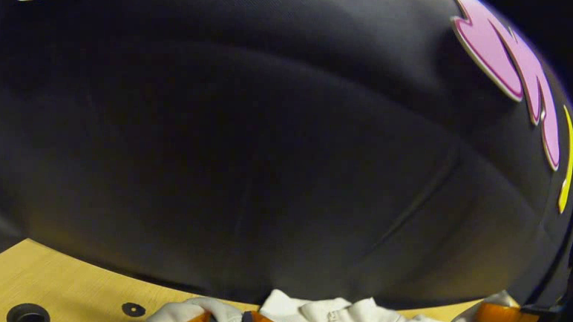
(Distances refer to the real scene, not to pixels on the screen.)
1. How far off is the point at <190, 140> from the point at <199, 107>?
25mm.
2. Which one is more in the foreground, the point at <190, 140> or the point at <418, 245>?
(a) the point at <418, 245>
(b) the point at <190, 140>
(b)
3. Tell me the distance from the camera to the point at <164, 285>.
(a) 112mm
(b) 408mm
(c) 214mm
(c)
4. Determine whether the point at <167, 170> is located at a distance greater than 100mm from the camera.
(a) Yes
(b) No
(a)
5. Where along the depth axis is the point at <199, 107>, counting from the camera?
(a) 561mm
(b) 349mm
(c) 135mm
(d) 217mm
(c)
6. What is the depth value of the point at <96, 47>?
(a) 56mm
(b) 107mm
(b)
